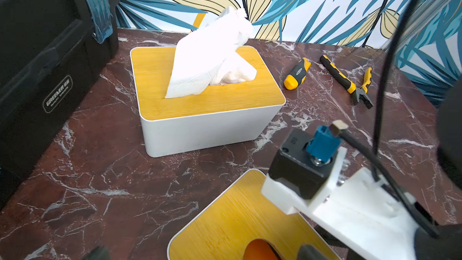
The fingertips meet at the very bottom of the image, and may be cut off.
How far must the jaws travel forward to reach the level of the tissue box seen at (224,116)? Round it. ~19 centimeters
How far must the jaws travel forward to reach the level of the tissue paper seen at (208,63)? Round it. ~16 centimeters
In the wrist view, how should the gripper be shifted to sit in line with the tissue paper? Round it. Right: 1 centimeter / up: 6 centimeters
Does the tissue box sit on the left-hand side of the gripper in this picture? Write 1 for yes and 0 for no. 0
